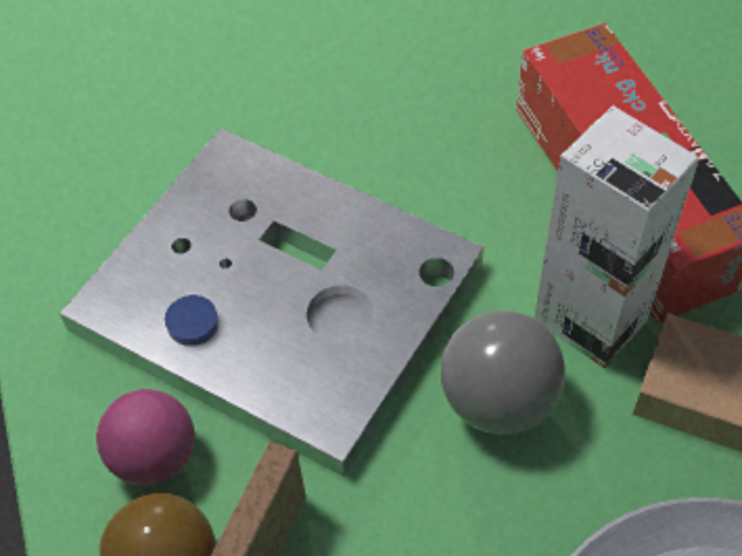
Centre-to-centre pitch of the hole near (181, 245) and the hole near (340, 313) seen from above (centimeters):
10.6 centimeters
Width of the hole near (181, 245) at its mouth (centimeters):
1.2 centimeters
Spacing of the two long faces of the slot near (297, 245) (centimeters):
1.7 centimeters
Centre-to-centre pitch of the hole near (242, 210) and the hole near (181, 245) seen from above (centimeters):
4.3 centimeters
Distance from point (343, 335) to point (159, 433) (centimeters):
12.6 centimeters
